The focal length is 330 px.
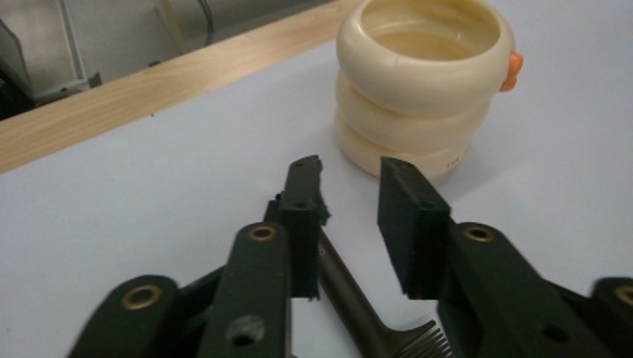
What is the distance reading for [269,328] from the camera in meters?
0.05

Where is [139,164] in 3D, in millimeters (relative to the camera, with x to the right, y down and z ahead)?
(-140, -12, 256)

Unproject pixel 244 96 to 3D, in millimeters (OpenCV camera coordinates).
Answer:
(-67, -77, 298)

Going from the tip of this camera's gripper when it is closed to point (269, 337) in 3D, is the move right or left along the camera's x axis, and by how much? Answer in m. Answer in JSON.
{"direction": "left", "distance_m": 0.017}

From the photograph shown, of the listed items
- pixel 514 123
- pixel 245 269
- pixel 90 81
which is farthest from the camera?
pixel 90 81

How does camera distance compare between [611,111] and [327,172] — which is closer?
[327,172]

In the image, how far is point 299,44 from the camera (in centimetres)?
37.6

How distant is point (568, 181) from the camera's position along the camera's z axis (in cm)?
23.7

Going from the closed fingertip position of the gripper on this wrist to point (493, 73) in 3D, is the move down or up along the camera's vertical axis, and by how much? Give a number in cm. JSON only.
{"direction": "up", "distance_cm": 5.7}

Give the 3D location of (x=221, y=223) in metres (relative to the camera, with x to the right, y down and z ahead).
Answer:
(-0.066, 0.030, 0.225)

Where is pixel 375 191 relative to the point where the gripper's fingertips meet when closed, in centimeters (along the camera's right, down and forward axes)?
(3.3, 0.7, 12.4)

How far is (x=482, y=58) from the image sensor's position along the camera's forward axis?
0.16 m

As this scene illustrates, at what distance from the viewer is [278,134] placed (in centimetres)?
27.0

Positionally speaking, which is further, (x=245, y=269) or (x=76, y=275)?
(x=76, y=275)

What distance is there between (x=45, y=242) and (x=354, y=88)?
0.760 feet

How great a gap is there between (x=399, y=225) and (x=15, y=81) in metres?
1.61

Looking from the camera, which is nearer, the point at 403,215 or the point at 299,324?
the point at 403,215

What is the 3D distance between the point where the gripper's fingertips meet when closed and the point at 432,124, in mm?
101

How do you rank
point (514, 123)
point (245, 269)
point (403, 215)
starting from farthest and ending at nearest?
point (514, 123) > point (403, 215) > point (245, 269)

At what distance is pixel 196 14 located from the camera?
5.444ft

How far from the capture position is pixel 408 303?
0.19 meters

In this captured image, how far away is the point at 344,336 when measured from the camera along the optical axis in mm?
183

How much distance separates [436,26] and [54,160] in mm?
308

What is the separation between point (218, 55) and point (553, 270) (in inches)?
14.29

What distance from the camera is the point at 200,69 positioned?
35.1cm

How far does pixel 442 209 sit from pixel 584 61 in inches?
13.80

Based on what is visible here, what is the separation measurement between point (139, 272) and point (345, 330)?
134 millimetres
